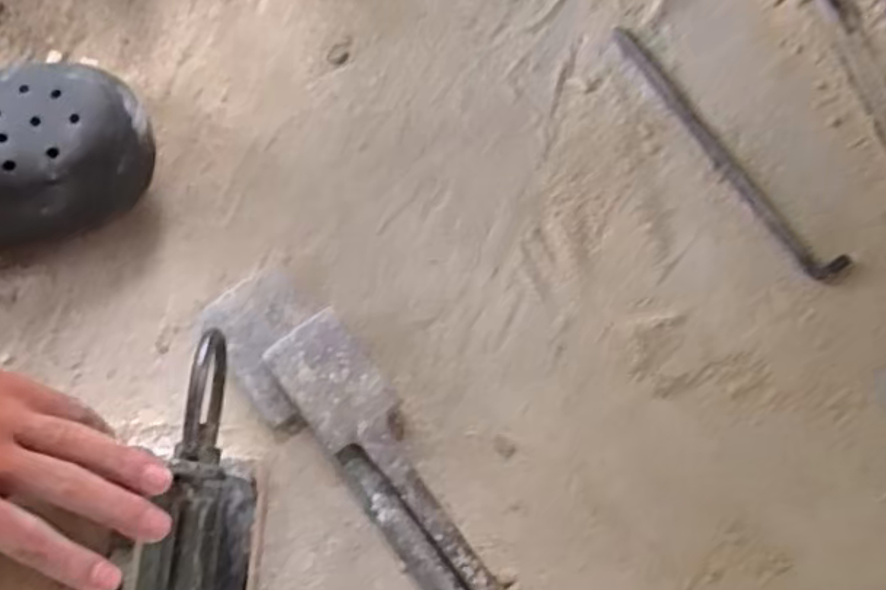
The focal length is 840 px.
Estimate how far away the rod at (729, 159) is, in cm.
58.7
